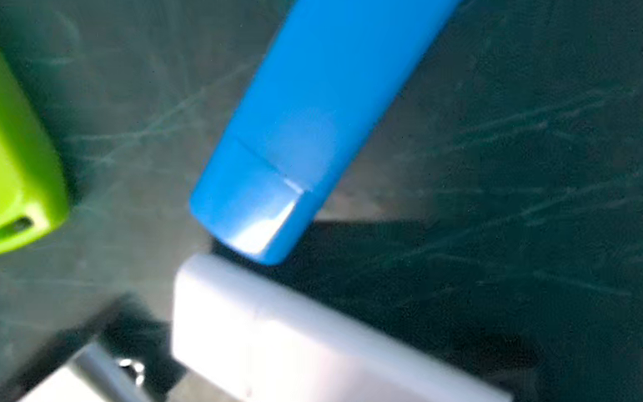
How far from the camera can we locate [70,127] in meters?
0.10

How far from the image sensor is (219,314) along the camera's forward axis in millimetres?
96

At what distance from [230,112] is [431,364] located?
0.05m

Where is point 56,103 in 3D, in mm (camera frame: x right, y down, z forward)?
(-42, -15, 101)

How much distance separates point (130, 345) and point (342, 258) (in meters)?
0.05

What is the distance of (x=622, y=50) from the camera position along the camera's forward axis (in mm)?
71

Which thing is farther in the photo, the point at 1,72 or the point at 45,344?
the point at 45,344

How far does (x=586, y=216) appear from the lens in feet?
0.26

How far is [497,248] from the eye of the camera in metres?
0.09

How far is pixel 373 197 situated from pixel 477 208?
0.054ft

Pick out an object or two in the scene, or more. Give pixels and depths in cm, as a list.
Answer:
- flat white plastic flash drive (337, 381): 8.8 cm

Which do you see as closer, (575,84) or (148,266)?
(575,84)

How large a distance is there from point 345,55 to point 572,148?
0.116 feet

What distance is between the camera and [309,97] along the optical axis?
0.259 ft

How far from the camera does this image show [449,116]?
82mm

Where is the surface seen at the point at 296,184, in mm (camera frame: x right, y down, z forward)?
(-3, -2, 83)

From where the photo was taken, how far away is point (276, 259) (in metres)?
0.09

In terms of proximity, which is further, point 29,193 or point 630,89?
point 29,193
